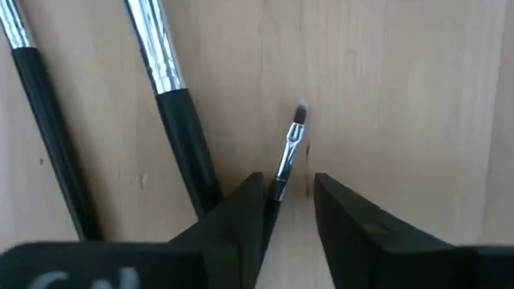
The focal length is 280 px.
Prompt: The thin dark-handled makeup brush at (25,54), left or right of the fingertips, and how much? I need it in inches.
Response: left by 3.3 in

